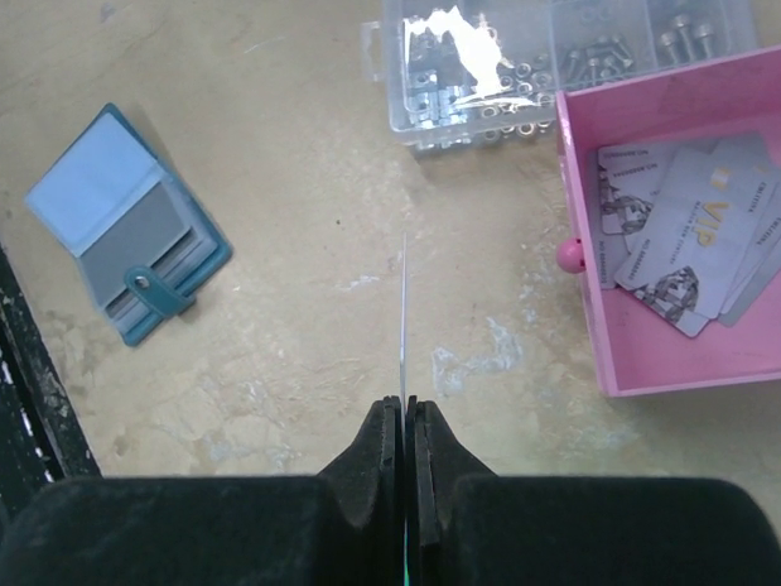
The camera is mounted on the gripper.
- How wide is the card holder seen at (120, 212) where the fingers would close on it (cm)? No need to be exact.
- approx. 10 centimeters
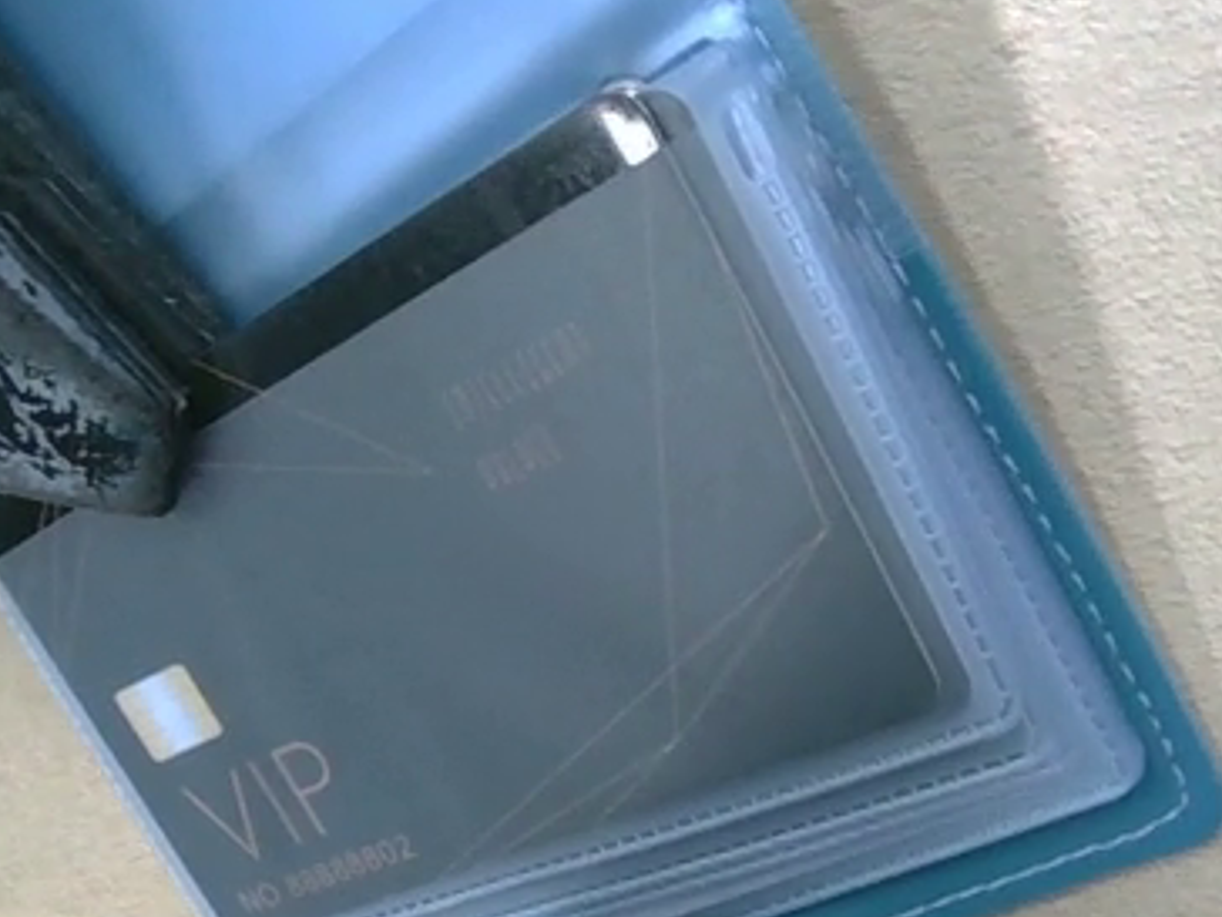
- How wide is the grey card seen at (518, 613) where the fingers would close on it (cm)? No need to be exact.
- approx. 5 centimeters
